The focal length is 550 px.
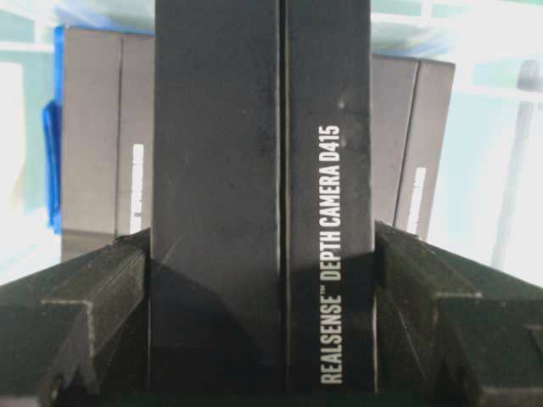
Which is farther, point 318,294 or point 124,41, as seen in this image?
point 124,41

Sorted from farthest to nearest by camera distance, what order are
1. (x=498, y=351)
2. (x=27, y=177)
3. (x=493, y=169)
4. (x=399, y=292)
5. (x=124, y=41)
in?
(x=493, y=169)
(x=27, y=177)
(x=124, y=41)
(x=399, y=292)
(x=498, y=351)

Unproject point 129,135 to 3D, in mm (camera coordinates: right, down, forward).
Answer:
(-77, -42, 304)

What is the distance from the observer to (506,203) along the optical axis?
1.052ft

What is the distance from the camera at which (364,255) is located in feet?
0.412

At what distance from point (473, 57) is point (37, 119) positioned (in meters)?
0.283

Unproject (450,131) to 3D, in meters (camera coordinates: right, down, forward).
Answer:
(0.139, -0.061, 0.423)

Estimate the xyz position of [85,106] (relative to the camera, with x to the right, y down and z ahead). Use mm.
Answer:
(-100, -57, 300)

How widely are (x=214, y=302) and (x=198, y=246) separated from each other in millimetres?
14

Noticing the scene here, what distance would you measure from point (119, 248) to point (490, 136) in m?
0.365

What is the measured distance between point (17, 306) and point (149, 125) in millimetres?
216

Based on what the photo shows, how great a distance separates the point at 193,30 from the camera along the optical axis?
126 mm

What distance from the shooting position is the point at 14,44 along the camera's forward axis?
31.3cm

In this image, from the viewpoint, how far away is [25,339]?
0.088 m

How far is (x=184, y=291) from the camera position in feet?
0.413

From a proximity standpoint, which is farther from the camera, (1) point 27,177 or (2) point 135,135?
(1) point 27,177

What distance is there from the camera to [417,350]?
0.360ft

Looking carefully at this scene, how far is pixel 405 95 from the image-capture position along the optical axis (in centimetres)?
30.5

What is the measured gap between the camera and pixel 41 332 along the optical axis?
9.0 cm

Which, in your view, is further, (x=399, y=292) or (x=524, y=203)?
(x=524, y=203)

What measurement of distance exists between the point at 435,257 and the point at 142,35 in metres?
0.228

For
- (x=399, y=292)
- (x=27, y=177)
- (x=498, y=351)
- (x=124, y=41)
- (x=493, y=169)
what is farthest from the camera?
(x=493, y=169)

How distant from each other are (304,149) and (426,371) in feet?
0.178
